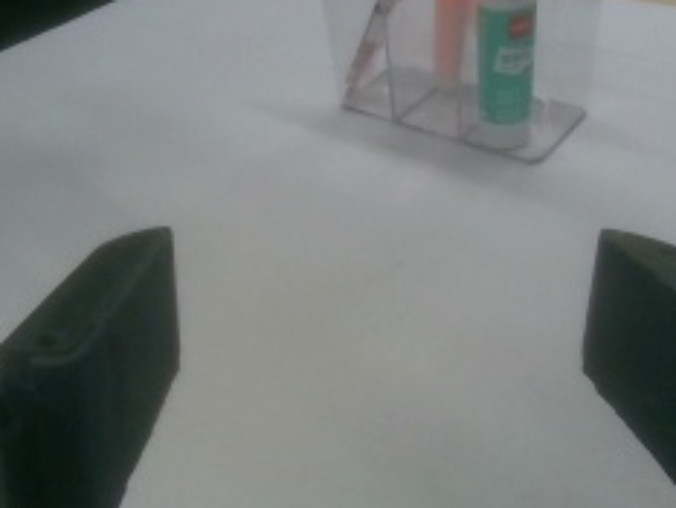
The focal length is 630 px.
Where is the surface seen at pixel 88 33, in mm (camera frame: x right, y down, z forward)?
(-208, -184, 512)

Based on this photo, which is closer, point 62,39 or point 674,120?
point 674,120

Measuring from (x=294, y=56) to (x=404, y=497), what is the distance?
1.043 ft

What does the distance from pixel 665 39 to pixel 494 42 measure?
0.169 metres

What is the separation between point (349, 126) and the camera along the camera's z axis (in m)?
0.351

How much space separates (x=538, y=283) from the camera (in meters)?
0.248

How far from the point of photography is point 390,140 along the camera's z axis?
33.6cm

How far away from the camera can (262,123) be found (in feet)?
1.204

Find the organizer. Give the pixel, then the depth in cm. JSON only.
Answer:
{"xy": [564, 7], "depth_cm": 25.6}

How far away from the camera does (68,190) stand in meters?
0.342

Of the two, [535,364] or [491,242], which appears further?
[491,242]

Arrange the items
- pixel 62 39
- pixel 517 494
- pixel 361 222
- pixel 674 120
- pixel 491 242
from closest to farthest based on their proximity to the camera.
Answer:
1. pixel 517 494
2. pixel 491 242
3. pixel 361 222
4. pixel 674 120
5. pixel 62 39

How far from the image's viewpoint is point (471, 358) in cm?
22.6

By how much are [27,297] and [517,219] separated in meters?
0.220

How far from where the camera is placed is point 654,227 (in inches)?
10.30

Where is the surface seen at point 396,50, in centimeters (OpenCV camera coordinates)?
(2.9, -10.3, 31.4)

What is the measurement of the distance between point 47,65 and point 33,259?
240 millimetres

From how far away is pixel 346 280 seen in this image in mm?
263
